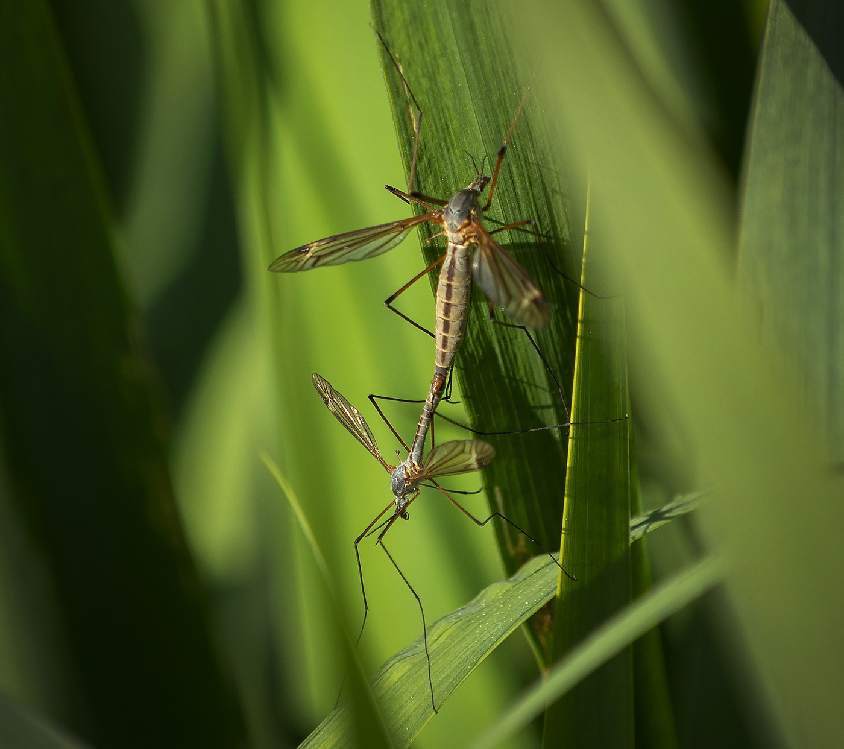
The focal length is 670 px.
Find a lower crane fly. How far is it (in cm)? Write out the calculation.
Position in the image: (409, 484)
Edges: (316, 372), (434, 712)
Apparent span = sqrt((434 - 316)^2 + (712 - 372)^2) = 360 px
Physical span ≈ 3.8 cm
Distance from the camera = focal length * physical span / apparent span = 670 * 3.8 / 360 = 7.1 cm
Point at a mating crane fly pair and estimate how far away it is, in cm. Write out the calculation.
Position in the image: (451, 326)
Edges: (386, 47), (431, 701)
Apparent span = sqrt((431 - 386)^2 + (701 - 47)^2) = 656 px
Physical span ≈ 6.7 cm
Distance from the camera = focal length * physical span / apparent span = 670 * 6.7 / 656 = 6.8 cm
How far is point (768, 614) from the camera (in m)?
0.03
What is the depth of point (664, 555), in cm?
7.8
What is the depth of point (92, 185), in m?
0.06
